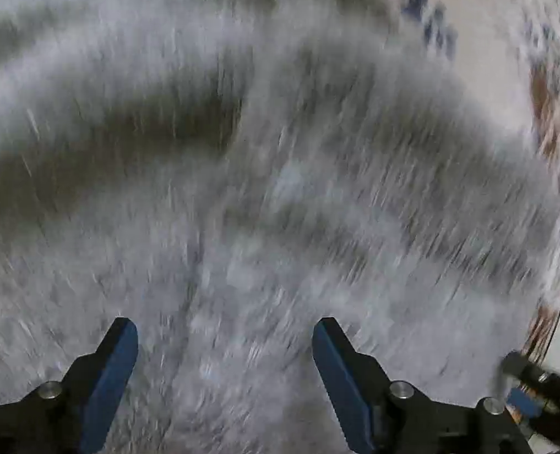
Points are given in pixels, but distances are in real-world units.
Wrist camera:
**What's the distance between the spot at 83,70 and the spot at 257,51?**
Roughly 7.2cm.

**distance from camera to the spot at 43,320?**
The spot at 43,320 sits about 10.6cm away.

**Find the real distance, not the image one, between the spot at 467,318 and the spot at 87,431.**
They're about 21.6cm apart.

